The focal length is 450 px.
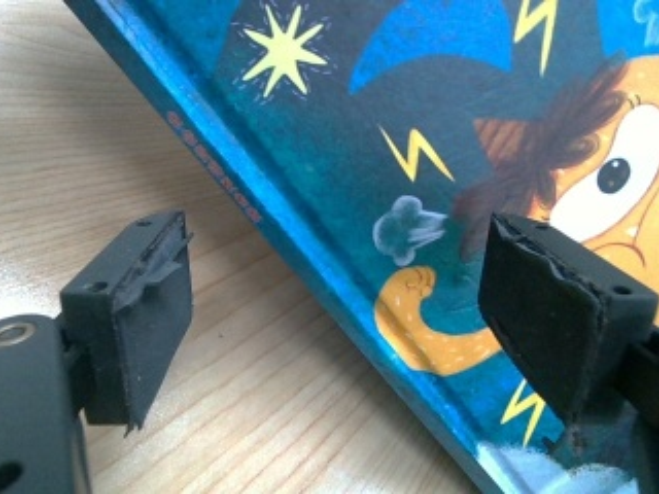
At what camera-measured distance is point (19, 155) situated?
12.6 cm

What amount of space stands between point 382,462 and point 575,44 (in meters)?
0.129

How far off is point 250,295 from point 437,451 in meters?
0.085

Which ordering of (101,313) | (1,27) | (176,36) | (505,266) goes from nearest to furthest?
(101,313) < (505,266) < (176,36) < (1,27)

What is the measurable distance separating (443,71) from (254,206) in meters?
0.058

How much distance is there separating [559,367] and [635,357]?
13 mm

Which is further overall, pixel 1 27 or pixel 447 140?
pixel 1 27

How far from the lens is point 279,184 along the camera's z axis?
12.9 cm

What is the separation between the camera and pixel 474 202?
0.402ft

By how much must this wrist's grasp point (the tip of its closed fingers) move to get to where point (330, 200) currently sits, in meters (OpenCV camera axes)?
(0.001, -0.009, 0.024)

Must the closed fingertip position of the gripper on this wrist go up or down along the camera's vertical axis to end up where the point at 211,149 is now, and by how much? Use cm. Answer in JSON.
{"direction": "up", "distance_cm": 2.1}

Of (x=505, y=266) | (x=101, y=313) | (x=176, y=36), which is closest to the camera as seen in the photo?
(x=101, y=313)

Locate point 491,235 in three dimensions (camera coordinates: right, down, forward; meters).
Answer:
(0.036, -0.003, 0.102)

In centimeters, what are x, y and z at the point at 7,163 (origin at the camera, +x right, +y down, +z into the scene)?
(-9.2, -2.4, 12.3)

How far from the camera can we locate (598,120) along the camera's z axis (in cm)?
11.7

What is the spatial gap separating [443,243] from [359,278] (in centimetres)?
2.7

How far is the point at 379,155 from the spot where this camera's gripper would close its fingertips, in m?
0.030

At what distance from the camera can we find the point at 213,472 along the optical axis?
0.368 ft

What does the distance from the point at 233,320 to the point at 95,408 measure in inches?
2.72

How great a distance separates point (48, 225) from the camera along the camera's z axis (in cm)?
12.1

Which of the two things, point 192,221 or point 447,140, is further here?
point 192,221

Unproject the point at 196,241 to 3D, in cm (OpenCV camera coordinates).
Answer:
(-4.4, -0.2, 14.6)

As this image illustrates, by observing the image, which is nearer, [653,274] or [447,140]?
[447,140]

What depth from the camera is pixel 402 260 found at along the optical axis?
13.6cm

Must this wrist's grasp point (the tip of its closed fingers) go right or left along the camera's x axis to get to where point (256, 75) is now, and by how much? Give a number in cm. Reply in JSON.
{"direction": "left", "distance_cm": 2.0}

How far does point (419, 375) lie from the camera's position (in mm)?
137

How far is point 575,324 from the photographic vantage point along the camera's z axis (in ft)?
0.252
